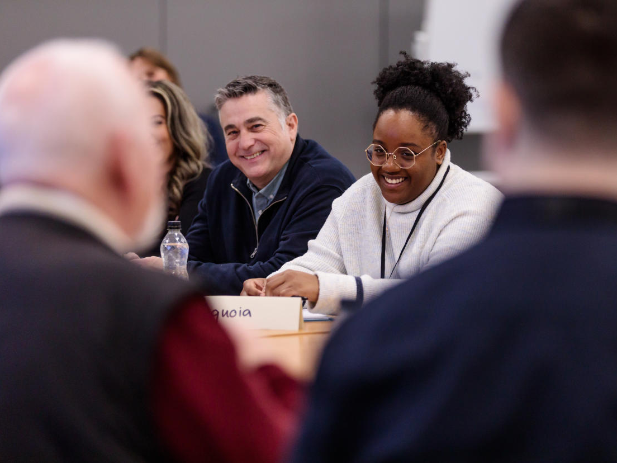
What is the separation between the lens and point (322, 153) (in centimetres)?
645

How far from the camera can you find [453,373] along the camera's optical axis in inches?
49.2

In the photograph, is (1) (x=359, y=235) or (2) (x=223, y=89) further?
(2) (x=223, y=89)

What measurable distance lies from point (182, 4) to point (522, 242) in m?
9.42

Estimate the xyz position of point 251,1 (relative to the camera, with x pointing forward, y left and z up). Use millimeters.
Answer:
(10614, 411, 1668)

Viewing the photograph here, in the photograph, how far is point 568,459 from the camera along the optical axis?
122cm

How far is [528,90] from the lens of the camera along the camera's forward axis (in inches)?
54.2

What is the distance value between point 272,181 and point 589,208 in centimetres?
503

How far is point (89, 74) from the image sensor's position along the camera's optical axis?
1.75m

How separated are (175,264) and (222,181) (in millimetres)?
1025

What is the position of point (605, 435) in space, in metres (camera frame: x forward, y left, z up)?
(1.21, -0.25, -0.17)

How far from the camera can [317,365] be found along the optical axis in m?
1.41

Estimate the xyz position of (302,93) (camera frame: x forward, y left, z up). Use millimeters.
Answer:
(10814, 43, 1023)

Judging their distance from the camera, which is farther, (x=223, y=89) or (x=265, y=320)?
(x=223, y=89)

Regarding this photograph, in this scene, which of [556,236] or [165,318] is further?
[165,318]

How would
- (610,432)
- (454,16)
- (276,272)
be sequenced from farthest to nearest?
(454,16) → (276,272) → (610,432)

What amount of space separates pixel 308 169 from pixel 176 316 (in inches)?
182

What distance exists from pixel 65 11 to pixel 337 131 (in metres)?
2.17

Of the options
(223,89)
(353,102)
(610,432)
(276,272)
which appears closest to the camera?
(610,432)

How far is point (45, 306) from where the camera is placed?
159cm

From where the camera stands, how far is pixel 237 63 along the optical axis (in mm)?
10654

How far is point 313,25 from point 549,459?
961cm

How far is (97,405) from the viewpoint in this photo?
5.18 feet
